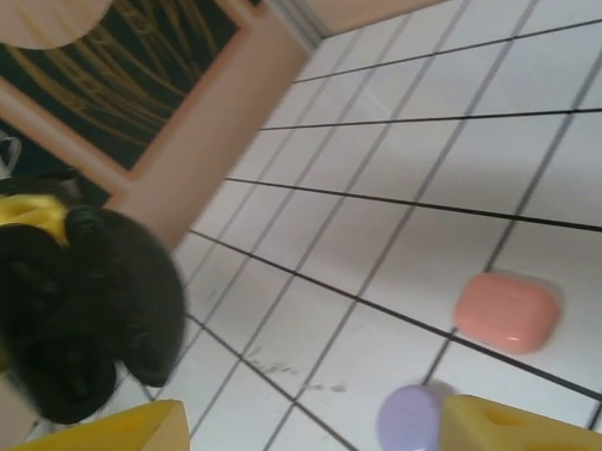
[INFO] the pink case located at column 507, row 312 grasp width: 6 centimeters.
